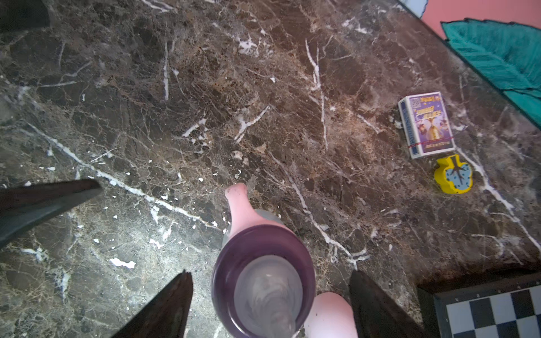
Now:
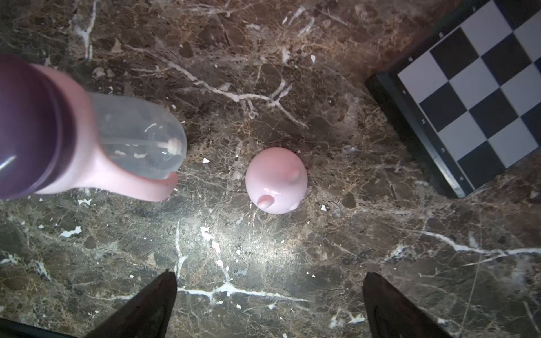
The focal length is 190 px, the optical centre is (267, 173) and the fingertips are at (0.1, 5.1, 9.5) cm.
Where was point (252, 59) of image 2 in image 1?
[351, 221]
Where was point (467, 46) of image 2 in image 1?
[490, 313]
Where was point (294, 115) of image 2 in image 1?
[362, 279]
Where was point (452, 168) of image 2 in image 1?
out of view
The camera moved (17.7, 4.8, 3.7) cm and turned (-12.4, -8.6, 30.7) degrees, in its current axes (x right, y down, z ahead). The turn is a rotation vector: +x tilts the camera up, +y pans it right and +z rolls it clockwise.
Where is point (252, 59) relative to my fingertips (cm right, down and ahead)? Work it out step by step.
In image 1: (351, 221)
Lens distortion: small
With the camera's turn undone = (351, 221) rotated by (12.4, 8.6, -30.7) degrees = (389, 122)
Parallax in x = 389 - 252 = 137 px
Pixels from centre = 389 - 267 = 122 px
Depth = (focal length * move right - pixels from centre * move ahead) / parallax = (190 * 17.7 - 122 * 3.7) / 137 = (3363 - 451.4) / 137 = 2911.6 / 137 = 21.3 cm
Right of the camera ≈ -1.7 cm
Down from the camera ≈ -12.0 cm
Offset = (right, down, depth) - fingertips = (-1.7, -12.0, 21.3) - (0.1, 5.1, 9.5) = (-1.8, -17.1, 11.8) cm
Between the fingers? no
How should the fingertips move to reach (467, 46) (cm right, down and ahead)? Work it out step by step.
In image 1: (490, 313)
Lens distortion: small
With the camera's turn undone = (490, 313) rotated by (12.4, 8.6, -30.7) degrees = (592, 129)
Parallax in x = 592 - 467 = 125 px
Pixels from centre = 592 - 267 = 325 px
Depth = (focal length * move right - pixels from centre * move ahead) / parallax = (190 * 17.7 - 325 * 3.7) / 125 = (3363 - 1202.5) / 125 = 2160.5 / 125 = 17.3 cm
Right of the camera ≈ 18.2 cm
Down from the camera ≈ -10.9 cm
Offset = (right, down, depth) - fingertips = (18.2, -10.9, 17.3) - (0.1, 5.1, 9.5) = (18.1, -16.0, 7.8) cm
Between the fingers? no
